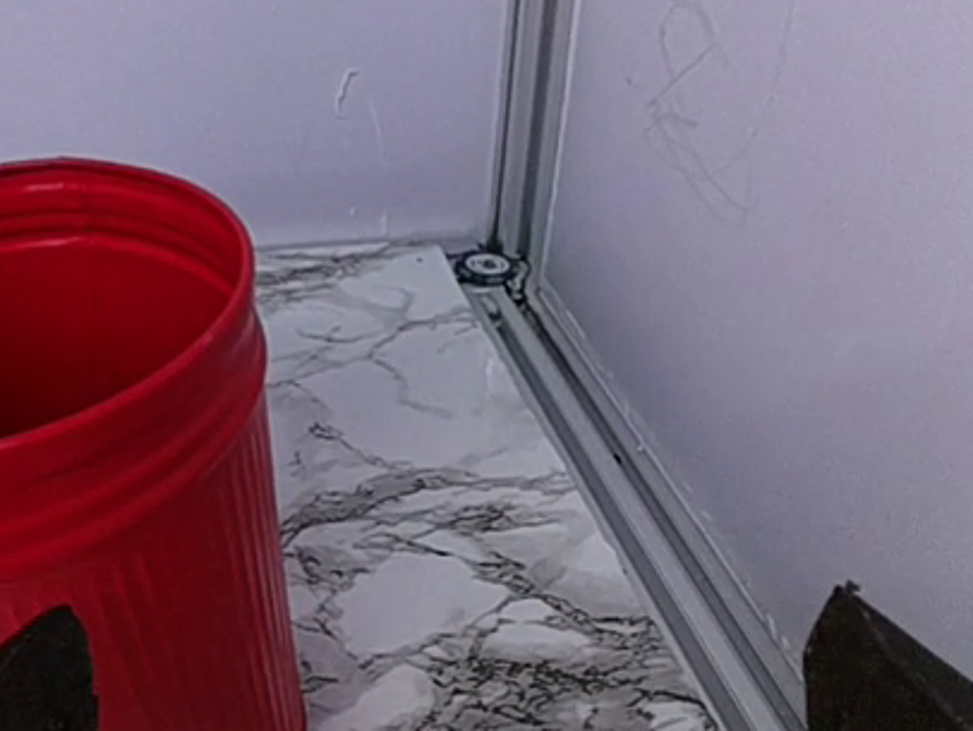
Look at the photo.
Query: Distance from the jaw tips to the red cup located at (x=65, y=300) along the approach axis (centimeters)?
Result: 10.5 cm.
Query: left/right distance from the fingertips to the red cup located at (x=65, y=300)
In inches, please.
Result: I'd say 3.7 in left.
